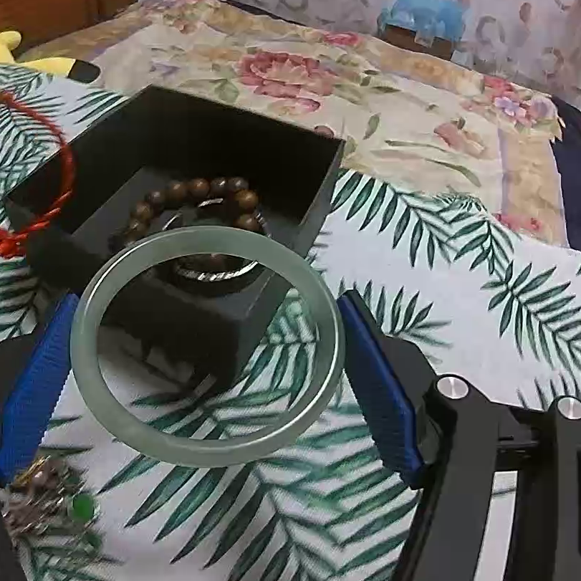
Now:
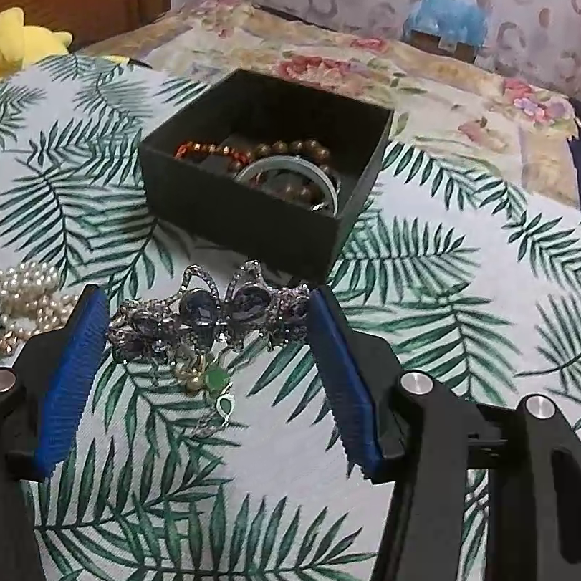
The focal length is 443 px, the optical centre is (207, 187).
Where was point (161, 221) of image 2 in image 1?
[45, 285]
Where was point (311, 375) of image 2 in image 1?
[207, 506]
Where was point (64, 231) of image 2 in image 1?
out of view
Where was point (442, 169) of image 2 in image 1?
[409, 208]
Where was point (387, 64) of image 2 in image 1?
[358, 61]
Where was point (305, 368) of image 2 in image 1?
[200, 496]
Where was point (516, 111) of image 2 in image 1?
[496, 111]
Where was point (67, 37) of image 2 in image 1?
[15, 37]
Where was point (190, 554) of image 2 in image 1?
out of view
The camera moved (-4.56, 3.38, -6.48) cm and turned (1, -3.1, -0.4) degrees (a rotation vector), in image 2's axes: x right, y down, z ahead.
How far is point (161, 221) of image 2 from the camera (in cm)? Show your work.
Same point in image 1: (45, 285)
Lens distortion: too large to triangulate
Depth by eye ≈ 29.3 cm
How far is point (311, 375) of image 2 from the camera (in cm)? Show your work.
Same point in image 1: (207, 506)
Lens distortion: too large to triangulate
Depth by eye ≈ 20.3 cm
